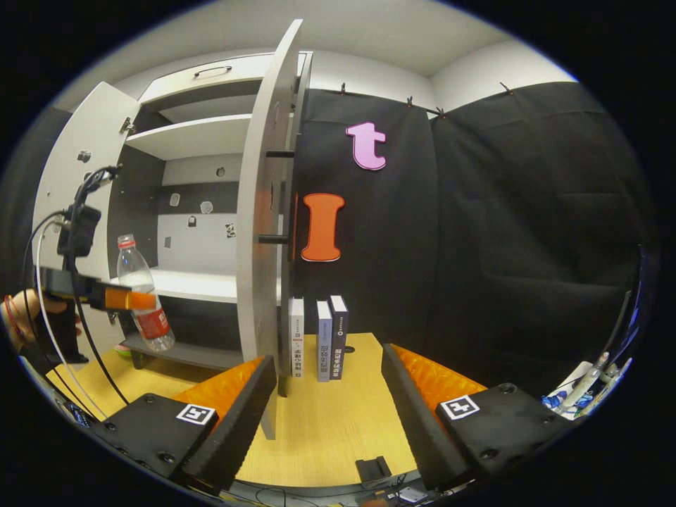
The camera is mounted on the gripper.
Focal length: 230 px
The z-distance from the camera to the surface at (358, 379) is 62cm.
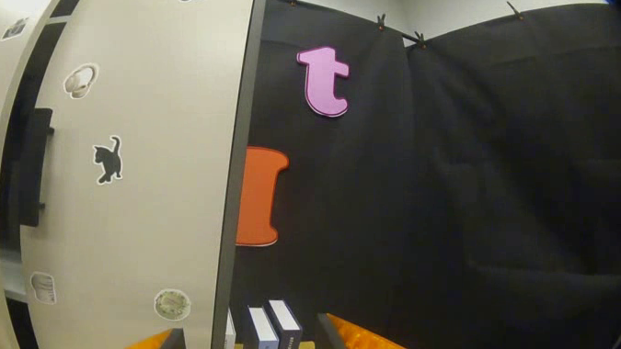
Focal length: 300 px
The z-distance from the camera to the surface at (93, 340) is 23cm.
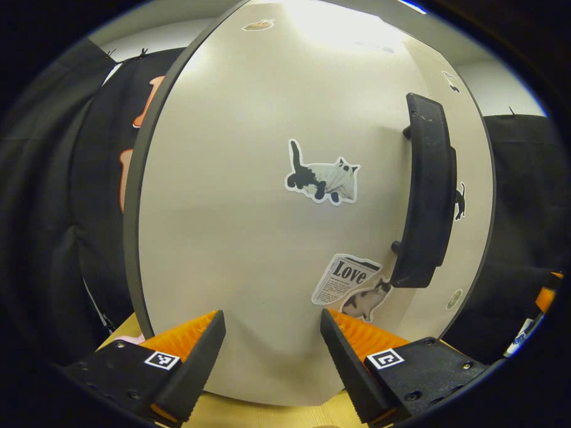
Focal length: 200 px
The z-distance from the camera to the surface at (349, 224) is 13cm.
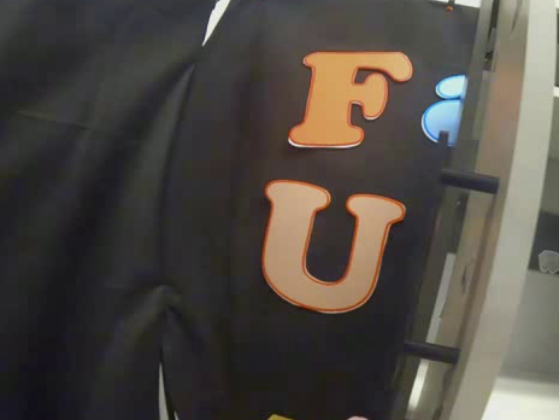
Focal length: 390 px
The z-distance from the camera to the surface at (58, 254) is 67cm.
